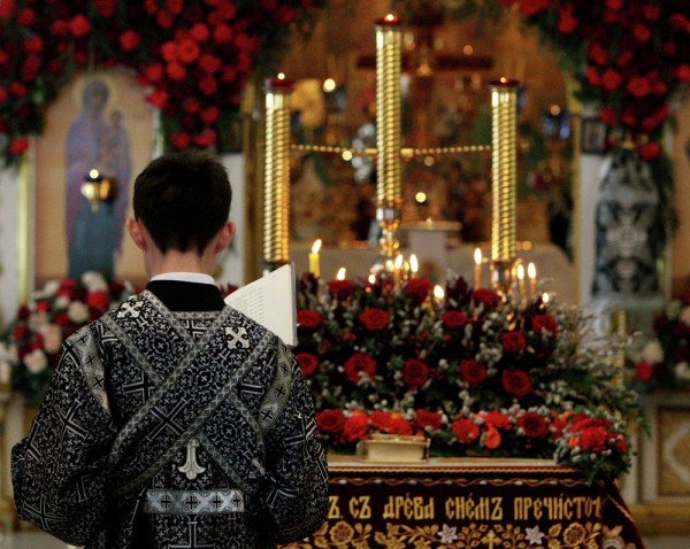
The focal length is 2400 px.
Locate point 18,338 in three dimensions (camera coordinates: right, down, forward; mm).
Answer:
(-1757, 344, 12907)

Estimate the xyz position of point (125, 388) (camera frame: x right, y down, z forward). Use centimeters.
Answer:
(-42, 22, 457)

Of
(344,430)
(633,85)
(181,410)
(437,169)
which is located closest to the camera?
(181,410)

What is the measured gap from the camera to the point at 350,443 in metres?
7.33

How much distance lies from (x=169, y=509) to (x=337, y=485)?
227 cm

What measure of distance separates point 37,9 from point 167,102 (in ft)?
2.96

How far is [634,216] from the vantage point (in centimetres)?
1286

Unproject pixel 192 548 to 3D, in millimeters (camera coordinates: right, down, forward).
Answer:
(-294, 530, 4627)

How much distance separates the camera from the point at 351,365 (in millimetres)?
7625

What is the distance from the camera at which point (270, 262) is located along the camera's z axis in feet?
27.6

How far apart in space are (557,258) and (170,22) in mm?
2729

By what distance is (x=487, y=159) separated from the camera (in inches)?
649

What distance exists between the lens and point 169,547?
15.2 feet

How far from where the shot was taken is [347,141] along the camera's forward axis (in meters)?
17.2

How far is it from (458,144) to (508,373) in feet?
32.8

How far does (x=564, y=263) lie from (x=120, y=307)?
945 cm

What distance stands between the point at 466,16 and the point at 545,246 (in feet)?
6.71

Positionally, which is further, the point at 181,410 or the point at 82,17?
the point at 82,17

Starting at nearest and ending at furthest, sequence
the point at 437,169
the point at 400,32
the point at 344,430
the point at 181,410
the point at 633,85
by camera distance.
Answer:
the point at 181,410 < the point at 344,430 < the point at 400,32 < the point at 633,85 < the point at 437,169

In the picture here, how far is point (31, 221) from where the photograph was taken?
13.4m

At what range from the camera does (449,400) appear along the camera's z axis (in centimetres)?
778

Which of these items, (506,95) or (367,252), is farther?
(367,252)

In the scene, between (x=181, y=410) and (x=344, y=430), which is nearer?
(x=181, y=410)
